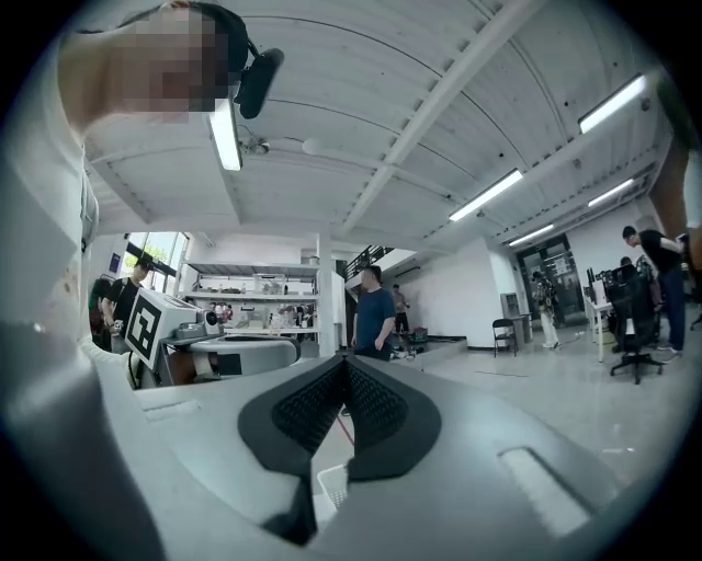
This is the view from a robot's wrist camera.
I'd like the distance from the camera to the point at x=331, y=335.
239.0 cm
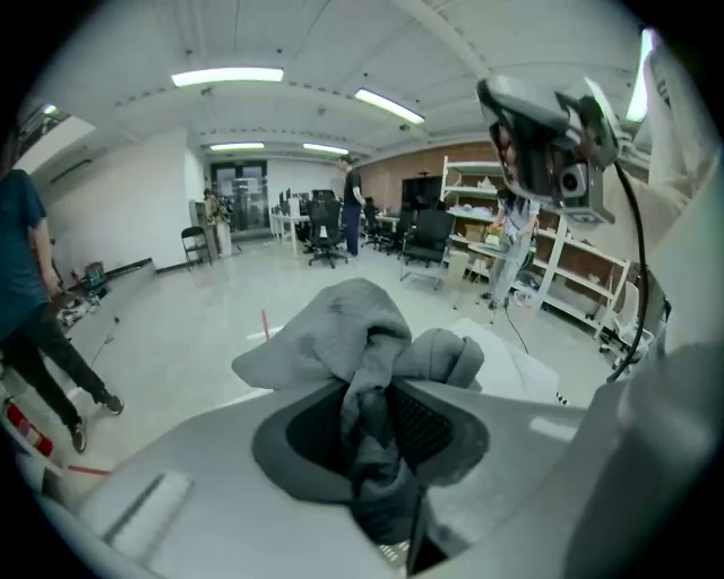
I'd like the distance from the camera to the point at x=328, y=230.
246.4 cm
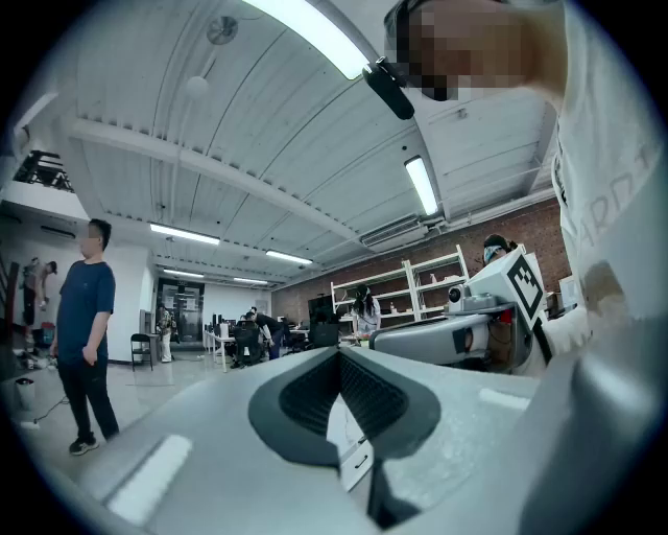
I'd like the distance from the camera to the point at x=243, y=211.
237.8 cm
